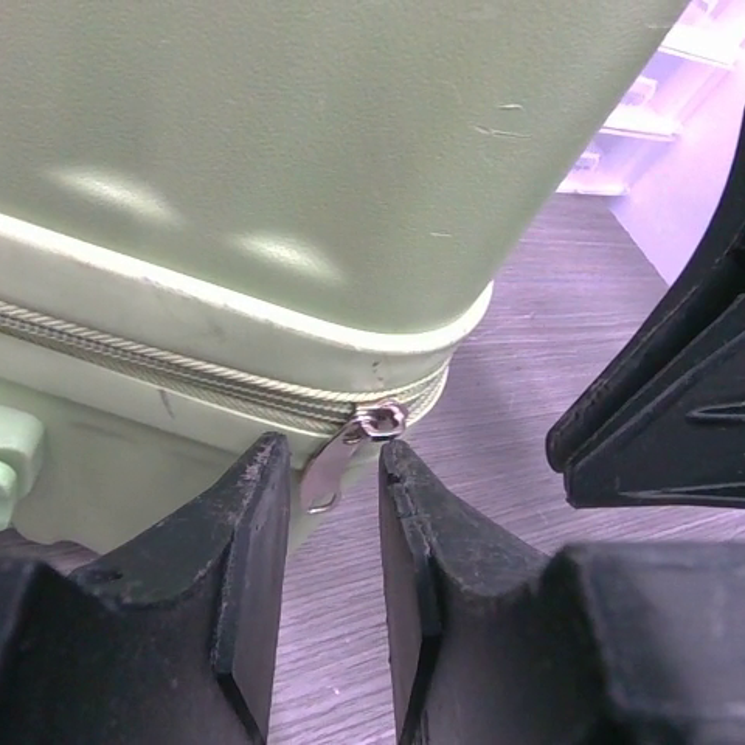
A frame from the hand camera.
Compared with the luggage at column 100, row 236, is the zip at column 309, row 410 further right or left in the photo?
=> right
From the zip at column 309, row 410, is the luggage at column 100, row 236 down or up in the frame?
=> up
